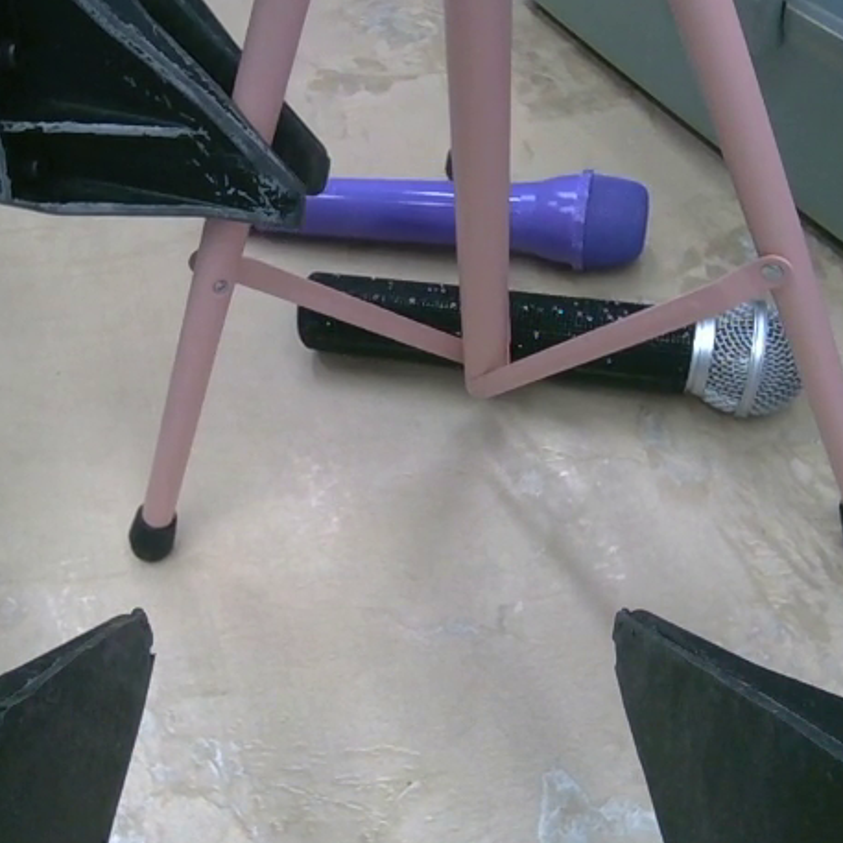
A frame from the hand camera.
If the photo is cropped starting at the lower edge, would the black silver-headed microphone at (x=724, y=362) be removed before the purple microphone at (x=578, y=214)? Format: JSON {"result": "yes"}
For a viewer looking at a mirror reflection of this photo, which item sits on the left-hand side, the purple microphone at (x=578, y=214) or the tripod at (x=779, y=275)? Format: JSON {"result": "the tripod"}
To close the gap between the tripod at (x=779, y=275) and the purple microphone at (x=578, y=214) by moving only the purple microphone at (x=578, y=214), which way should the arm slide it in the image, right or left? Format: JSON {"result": "right"}
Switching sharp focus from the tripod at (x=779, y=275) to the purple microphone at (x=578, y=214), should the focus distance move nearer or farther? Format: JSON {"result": "farther"}
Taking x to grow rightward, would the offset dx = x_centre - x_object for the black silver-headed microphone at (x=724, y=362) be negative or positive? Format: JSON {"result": "negative"}
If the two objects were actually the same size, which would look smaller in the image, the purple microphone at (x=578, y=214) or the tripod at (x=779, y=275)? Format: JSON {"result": "the purple microphone"}
